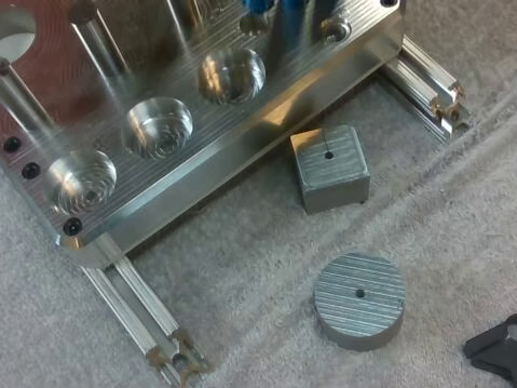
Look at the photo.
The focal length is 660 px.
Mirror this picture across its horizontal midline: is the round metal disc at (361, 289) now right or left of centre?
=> Right
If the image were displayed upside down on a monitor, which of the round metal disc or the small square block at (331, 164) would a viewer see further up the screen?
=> The round metal disc
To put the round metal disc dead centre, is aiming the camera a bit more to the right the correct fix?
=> Yes
